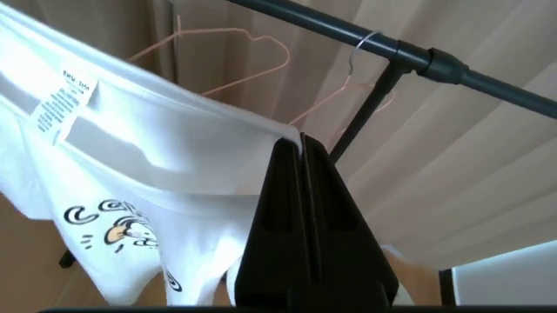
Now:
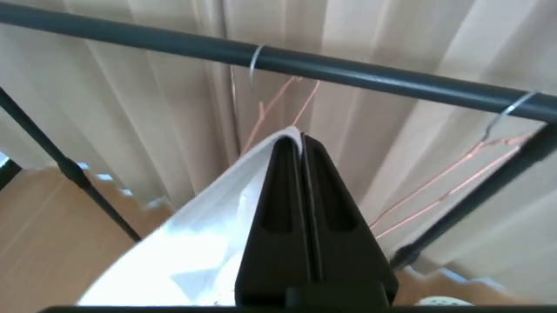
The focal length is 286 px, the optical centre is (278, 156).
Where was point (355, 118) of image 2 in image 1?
[284, 79]
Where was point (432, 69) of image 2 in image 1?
hidden
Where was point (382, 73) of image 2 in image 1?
[274, 1]
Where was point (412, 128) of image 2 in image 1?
[330, 92]
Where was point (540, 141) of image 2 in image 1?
[386, 77]
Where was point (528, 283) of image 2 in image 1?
[418, 249]
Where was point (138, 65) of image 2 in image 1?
out of view
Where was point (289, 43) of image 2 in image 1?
out of view
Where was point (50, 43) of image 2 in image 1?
out of view
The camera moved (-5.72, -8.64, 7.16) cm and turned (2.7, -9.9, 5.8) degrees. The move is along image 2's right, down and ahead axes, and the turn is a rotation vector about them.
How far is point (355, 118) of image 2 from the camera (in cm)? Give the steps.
In image 1: (284, 79)
Lens distortion: small
With the camera's turn undone = (284, 79) rotated by (-2.7, 9.9, -5.8) degrees = (326, 89)
Shift in x = 326 − 355 = -29 px
Pixels from centre = 326 − 278 = 48 px
Depth = (focal length × move right − pixels from centre × move ahead) ÷ shift = (286 × (-5.72) − 48 × 7.16) ÷ (-29) = (-1635.92 − 343.68) ÷ (-29) = -1979.6 ÷ (-29) = 68.3 cm
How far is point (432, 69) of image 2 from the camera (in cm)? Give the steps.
In image 1: hidden, so can't triangulate
Estimated depth ≈ 50.7 cm
